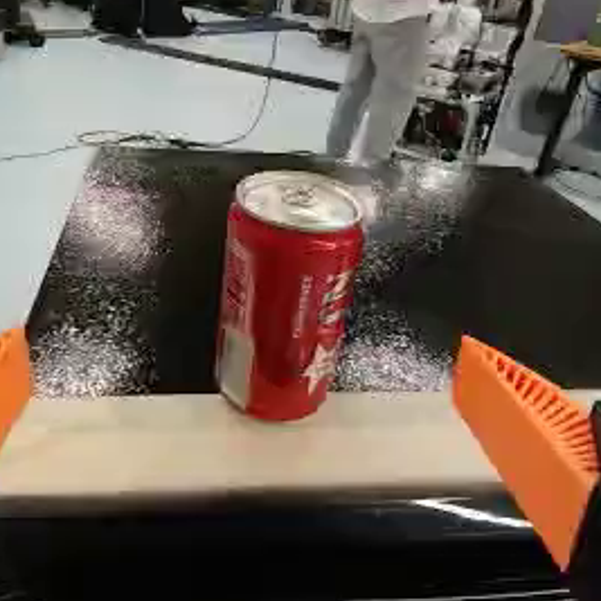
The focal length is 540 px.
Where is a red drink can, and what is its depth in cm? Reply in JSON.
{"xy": [286, 302], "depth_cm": 23.0}
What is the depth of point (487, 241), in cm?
44.9
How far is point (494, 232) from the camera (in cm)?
46.5
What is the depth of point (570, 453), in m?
0.125
